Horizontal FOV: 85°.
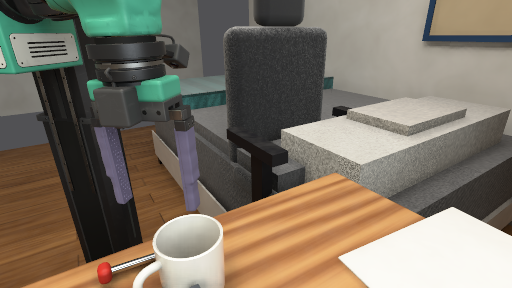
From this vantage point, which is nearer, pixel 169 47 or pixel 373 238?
pixel 169 47

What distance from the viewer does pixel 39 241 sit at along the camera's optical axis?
5.137ft

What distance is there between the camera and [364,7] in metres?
2.17

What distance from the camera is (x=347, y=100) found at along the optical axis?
1.99 meters

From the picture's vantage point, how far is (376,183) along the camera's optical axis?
0.88m

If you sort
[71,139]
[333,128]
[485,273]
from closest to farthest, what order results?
[485,273] → [71,139] → [333,128]

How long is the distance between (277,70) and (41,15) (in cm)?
83.0

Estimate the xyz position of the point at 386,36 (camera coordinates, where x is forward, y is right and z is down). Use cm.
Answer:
(206.9, 97.2, -80.0)

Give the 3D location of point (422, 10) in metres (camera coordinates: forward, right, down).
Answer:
(1.827, 1.094, -0.877)

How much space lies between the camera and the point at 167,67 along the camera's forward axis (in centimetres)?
506.6

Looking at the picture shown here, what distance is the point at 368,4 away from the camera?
2137 mm

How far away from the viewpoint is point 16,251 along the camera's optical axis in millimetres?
1495

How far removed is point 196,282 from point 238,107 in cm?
84.1

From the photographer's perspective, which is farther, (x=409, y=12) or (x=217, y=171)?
(x=409, y=12)

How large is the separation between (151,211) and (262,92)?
117.4cm

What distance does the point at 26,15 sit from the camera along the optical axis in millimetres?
487

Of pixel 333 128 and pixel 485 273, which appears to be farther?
pixel 333 128

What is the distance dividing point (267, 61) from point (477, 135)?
970mm

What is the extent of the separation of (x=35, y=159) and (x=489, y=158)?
3.40 metres

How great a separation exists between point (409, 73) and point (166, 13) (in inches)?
166.26

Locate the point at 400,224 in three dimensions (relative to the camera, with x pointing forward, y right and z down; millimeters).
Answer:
(519, 270, 150)

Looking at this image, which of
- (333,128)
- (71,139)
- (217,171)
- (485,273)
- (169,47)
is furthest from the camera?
(217,171)

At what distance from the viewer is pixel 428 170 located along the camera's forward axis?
1.05 m
